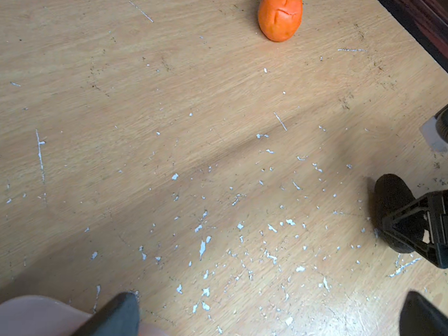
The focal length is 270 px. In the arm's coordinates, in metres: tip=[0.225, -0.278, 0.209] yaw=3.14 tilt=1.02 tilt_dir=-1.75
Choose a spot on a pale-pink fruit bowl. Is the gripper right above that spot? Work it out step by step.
Pale-pink fruit bowl: pixel (8, 331)
Where the gripper would land: (200, 312)
Error right in the image ≈ -0.129 m
Error up in the image ≈ -0.011 m
Image right, in the arm's axes = (cos(yaw), sin(yaw)) = (cos(3.14), sin(3.14)) = (-1.000, 0.002)
Image up, in the arm's axes = (-sin(yaw), cos(yaw)) = (-0.002, -1.000)
Move = error right · image right + error up · image up = -0.129 · (-1.000, 0.002) + (-0.011) · (-0.002, -1.000) = (0.129, 0.011) m
Goal = tip + move = (0.225, -0.278) + (0.129, 0.011) = (0.354, -0.267) m
Length of the move = √(0.129² + 0.011²) = 0.129 m
Lined up (within 0.02 m)? 0.129 ≥ 0.02, so no
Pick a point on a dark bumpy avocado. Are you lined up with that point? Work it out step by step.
Dark bumpy avocado: pixel (391, 205)
Where the gripper would land: (200, 312)
Error right in the image ≈ 0.216 m
Error up in the image ≈ 0.106 m
Image right, in the arm's axes = (cos(yaw), sin(yaw)) = (cos(3.14), sin(3.14)) = (-1.000, 0.002)
Image up, in the arm's axes = (-sin(yaw), cos(yaw)) = (-0.002, -1.000)
Move = error right · image right + error up · image up = 0.216 · (-1.000, 0.002) + 0.106 · (-0.002, -1.000) = (-0.216, -0.106) m
Goal = tip + move = (0.225, -0.278) + (-0.216, -0.106) = (0.009, -0.384) m
Length of the move = √((-0.216)² + (-0.106)²) = 0.241 m
Lined up (within 0.02 m)? 0.241 ≥ 0.02, so no
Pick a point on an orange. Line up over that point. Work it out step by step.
Orange: pixel (280, 12)
Where the gripper would land: (200, 312)
Error right in the image ≈ 0.072 m
Error up in the image ≈ 0.361 m
Image right, in the arm's axes = (cos(yaw), sin(yaw)) = (cos(3.14), sin(3.14)) = (-1.000, 0.002)
Image up, in the arm's axes = (-sin(yaw), cos(yaw)) = (-0.002, -1.000)
Move = error right · image right + error up · image up = 0.072 · (-1.000, 0.002) + 0.361 · (-0.002, -1.000) = (-0.073, -0.361) m
Goal = tip + move = (0.225, -0.278) + (-0.073, -0.361) = (0.152, -0.639) m
Length of the move = √((-0.073)² + (-0.361)²) = 0.368 m
Already lined up (within 0.02 m)? 0.368 ≥ 0.02, so no
